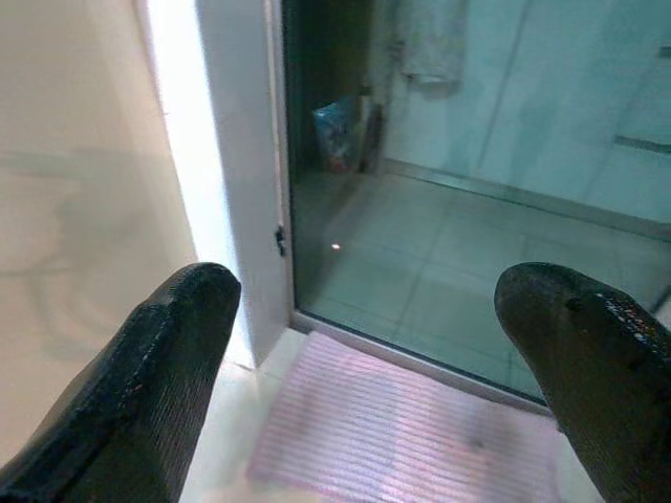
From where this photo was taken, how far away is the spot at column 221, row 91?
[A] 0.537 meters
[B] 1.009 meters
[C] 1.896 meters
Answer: A
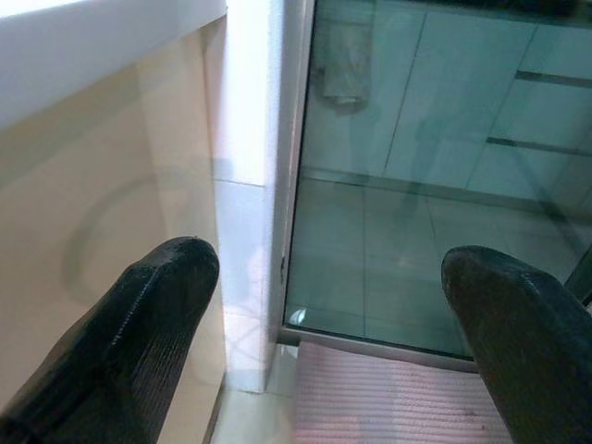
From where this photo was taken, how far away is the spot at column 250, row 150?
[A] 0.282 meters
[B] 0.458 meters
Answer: B
